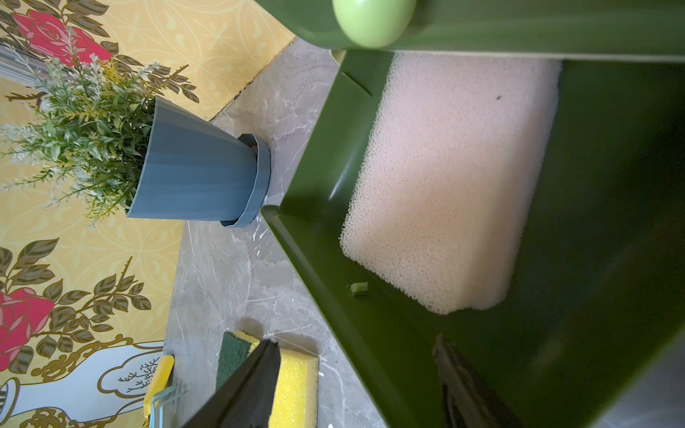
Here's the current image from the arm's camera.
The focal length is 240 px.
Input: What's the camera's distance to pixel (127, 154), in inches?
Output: 10.1
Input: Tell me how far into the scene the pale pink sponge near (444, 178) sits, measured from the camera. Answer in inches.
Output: 4.1
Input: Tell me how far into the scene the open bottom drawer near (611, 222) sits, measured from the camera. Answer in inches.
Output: 4.3
